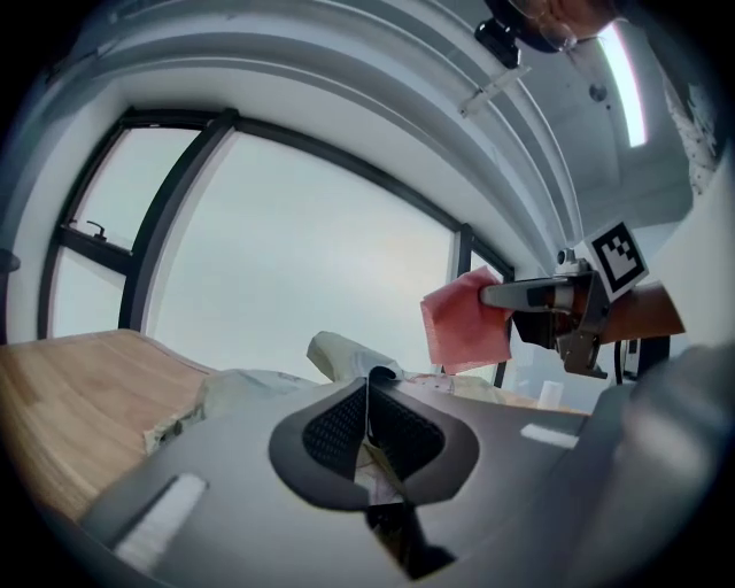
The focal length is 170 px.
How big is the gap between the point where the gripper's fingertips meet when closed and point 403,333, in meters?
0.903

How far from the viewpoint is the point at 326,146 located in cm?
74.5

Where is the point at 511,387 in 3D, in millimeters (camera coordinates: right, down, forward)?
(1392, 900, 1258)

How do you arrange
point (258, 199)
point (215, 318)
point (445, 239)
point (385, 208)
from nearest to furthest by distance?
point (215, 318), point (258, 199), point (385, 208), point (445, 239)

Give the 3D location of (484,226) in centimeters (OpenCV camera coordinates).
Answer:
(86.6, -49.6, 109.1)

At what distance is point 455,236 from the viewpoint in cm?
119.6

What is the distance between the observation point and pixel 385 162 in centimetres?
81.7

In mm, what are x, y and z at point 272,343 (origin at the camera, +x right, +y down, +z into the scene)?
(-409, 219, 692)

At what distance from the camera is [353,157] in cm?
80.4

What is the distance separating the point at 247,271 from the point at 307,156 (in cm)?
68.6

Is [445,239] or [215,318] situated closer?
[215,318]

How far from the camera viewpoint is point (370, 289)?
2.937 feet

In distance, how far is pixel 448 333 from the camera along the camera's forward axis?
0.204 m

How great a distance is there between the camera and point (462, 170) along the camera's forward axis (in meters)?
0.764

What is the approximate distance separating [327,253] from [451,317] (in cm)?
70.8

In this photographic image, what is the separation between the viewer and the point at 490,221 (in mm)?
1007

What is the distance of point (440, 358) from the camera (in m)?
0.208

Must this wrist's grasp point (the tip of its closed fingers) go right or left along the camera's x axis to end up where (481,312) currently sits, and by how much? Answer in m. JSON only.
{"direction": "right", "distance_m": 0.136}

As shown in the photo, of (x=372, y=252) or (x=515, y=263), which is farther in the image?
(x=515, y=263)

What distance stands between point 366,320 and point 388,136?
0.919 metres

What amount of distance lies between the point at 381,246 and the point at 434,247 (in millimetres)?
415

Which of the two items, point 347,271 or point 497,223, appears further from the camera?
point 497,223

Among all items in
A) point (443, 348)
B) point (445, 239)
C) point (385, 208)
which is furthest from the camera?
point (445, 239)

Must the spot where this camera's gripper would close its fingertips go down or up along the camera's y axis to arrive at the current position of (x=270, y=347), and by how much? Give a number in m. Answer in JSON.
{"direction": "down", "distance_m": 0.180}

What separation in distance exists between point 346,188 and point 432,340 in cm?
92.7

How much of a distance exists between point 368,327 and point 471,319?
711mm

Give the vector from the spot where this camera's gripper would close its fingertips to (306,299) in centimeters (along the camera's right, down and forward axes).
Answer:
(-28.0, -3.0, 65.0)
